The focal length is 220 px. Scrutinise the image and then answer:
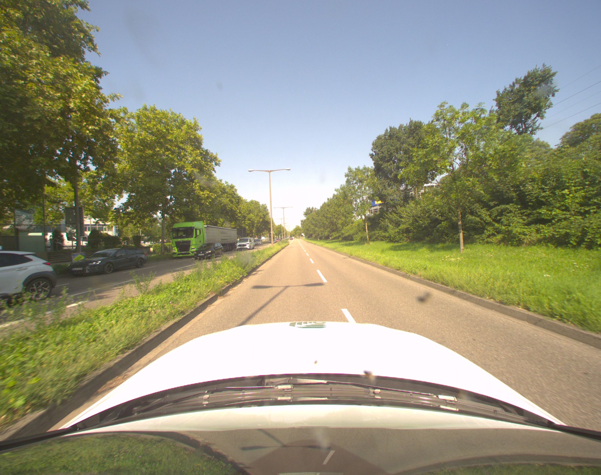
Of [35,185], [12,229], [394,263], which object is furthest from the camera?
[12,229]

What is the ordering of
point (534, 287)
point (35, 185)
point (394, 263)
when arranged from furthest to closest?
point (35, 185)
point (394, 263)
point (534, 287)

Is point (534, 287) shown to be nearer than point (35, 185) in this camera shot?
Yes

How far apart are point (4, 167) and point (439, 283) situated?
20.2m

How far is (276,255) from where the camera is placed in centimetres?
2125

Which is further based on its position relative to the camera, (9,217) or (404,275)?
(9,217)

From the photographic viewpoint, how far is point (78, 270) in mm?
11861

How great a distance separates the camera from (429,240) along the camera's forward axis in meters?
17.1

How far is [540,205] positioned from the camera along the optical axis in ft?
38.4

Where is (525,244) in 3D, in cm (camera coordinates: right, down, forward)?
(1039, 39, 1056)

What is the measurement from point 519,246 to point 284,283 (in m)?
11.6

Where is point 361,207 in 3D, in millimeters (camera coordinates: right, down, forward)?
(6245, -3191, 24876)

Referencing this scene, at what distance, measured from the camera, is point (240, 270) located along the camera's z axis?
865cm

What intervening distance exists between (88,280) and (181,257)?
38.5ft

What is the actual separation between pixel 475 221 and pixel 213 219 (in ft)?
114

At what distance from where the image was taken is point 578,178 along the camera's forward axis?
992 cm

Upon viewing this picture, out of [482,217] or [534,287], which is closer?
[534,287]

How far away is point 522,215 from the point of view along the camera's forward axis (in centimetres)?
1264

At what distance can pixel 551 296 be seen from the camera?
13.4 ft

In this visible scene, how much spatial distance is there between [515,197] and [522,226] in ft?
5.83

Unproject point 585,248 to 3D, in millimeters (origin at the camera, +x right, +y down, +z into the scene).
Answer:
(10413, 467, 8349)

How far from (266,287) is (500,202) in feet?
49.7

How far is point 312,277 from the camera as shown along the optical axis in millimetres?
8822
